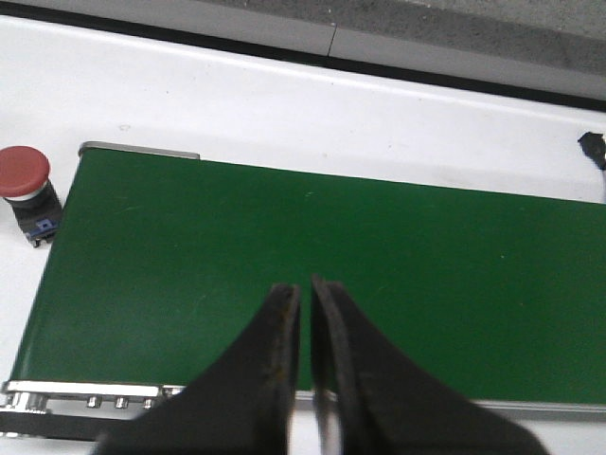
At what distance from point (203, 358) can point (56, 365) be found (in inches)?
2.96

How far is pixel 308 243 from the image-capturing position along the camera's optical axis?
0.308 metres

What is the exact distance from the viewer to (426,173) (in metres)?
0.439

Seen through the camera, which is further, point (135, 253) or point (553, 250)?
point (553, 250)

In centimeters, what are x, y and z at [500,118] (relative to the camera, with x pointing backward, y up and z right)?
(-49.3, 9.2, 20.7)

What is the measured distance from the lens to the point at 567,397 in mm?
286

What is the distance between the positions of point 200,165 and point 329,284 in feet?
0.747

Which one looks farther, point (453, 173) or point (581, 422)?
point (453, 173)

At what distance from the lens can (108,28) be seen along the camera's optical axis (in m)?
0.463

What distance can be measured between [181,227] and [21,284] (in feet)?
0.431

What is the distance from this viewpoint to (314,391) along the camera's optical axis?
0.389 ft

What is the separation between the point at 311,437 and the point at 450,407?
0.278m

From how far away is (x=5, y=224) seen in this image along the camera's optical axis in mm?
349

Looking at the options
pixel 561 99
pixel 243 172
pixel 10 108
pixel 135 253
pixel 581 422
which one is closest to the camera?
pixel 135 253

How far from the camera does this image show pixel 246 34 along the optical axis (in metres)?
0.463

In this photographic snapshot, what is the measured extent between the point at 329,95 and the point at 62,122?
0.804ft

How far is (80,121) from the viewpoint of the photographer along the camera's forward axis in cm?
40.2

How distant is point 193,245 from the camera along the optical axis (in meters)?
0.293

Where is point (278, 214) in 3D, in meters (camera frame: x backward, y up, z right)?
(-0.314, -0.005, -0.017)

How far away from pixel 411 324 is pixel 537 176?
0.840 ft

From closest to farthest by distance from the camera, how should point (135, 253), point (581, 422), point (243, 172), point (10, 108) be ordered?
point (135, 253) → point (243, 172) → point (581, 422) → point (10, 108)

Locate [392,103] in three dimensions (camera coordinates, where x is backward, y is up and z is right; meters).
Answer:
(-0.478, 0.105, 0.091)

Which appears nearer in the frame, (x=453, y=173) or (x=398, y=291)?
(x=398, y=291)
